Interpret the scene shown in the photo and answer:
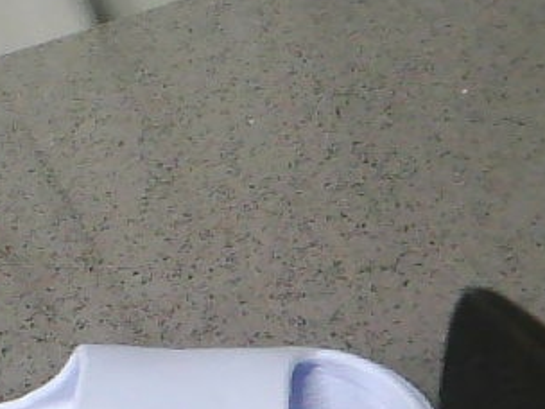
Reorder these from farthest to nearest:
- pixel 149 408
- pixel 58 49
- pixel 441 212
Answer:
pixel 58 49 > pixel 441 212 > pixel 149 408

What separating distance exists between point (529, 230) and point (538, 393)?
307 millimetres

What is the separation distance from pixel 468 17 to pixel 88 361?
0.311m

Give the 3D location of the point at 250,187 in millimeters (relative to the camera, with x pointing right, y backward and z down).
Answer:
(-12, -467, -9)

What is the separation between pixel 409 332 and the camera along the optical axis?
371mm

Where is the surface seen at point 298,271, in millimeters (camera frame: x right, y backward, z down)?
(12, -413, 31)

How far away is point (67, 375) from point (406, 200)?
177 mm

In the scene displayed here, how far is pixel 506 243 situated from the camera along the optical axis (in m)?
0.389

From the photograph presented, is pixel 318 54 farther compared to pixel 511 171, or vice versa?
pixel 318 54

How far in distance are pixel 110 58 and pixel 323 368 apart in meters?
0.349

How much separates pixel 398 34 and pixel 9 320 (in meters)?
0.276

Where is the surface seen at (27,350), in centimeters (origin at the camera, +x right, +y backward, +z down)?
(-12.0, -43.0, 7.2)

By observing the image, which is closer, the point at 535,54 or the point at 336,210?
the point at 336,210

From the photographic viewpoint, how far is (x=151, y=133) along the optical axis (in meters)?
0.533

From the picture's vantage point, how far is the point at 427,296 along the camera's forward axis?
1.250 ft

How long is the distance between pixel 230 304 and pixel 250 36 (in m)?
0.231

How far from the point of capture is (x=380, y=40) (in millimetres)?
529

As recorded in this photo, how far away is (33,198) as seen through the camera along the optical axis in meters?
0.523

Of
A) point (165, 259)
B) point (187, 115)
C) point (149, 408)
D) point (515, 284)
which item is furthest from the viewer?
point (187, 115)

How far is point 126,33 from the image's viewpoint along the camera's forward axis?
639 mm

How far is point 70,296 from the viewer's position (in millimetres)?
449

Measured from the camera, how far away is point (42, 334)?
1.429ft

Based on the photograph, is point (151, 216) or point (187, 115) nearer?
point (151, 216)
